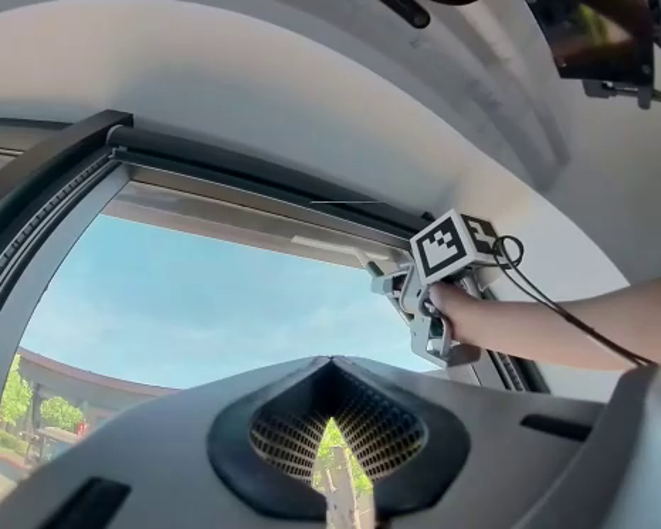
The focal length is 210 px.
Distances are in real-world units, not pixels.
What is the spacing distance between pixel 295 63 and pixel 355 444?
0.534 metres

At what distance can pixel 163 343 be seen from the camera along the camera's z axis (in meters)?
0.326

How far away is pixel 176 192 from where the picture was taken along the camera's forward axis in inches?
14.91

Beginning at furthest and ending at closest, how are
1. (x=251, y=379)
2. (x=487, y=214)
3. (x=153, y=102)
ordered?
(x=487, y=214)
(x=153, y=102)
(x=251, y=379)

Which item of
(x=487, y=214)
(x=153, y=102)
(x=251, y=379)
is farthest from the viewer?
(x=487, y=214)

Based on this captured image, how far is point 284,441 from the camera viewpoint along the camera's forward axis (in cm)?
7.2

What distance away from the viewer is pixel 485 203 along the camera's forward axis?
50.4cm

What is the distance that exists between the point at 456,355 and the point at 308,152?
1.593 feet

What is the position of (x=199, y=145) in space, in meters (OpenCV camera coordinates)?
(-0.241, -0.218, 0.325)

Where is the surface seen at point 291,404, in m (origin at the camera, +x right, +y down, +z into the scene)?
(-0.016, 0.057, 0.077)

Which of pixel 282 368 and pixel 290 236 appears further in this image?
pixel 290 236

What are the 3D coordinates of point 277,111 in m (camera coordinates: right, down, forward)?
(-0.111, -0.320, 0.380)

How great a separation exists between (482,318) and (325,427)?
20.2cm

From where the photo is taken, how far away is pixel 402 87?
38.1cm

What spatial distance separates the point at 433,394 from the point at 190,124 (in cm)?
56.1

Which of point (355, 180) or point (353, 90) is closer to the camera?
point (353, 90)

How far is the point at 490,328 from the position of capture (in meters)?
0.199

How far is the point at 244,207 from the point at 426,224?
19.65 inches

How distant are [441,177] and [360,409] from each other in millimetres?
667

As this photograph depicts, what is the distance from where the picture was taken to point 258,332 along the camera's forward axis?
0.419 m

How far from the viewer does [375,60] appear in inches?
13.38

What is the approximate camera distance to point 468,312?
215 mm

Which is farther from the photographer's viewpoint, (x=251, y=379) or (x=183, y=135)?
(x=183, y=135)
